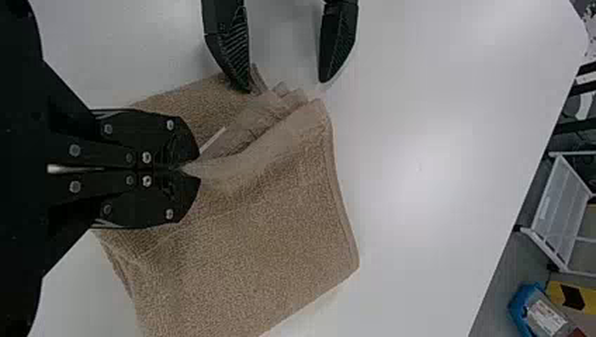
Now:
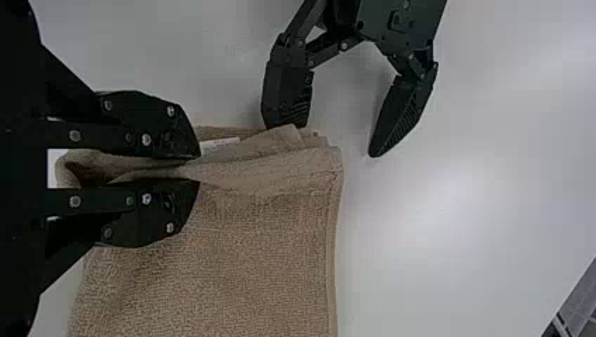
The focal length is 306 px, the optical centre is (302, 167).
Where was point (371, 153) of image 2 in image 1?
[322, 79]
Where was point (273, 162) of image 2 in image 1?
moved
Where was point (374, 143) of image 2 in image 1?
[322, 70]
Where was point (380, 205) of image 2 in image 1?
[341, 126]
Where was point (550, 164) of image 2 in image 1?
[487, 69]
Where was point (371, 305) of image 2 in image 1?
[356, 217]
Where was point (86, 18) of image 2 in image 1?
out of view
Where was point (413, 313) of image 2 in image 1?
[397, 219]
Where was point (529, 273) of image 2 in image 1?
[492, 168]
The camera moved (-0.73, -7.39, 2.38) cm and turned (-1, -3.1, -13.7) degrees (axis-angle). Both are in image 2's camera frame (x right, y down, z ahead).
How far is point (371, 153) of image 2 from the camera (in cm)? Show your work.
Same point in image 1: (322, 79)
Lens distortion: small
Without the rotation = (322, 79) rotated by (1, 3.1, 13.7) degrees = (360, 82)
Disparity in y = 82 - 153 = -71 px
Pixels from centre = 82 - 167 = -85 px
Depth = (focal length × move down - pixels from centre × move ahead) / disparity = (306 × (-7.39) - (-85) × 2.38) / (-71) = (-2261.34 - (-202.3)) / (-71) = -2059.04 / (-71) = 29.0 cm
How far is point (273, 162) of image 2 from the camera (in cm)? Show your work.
Same point in image 1: it moved, so can't triangulate
Depth ≈ 21.1 cm
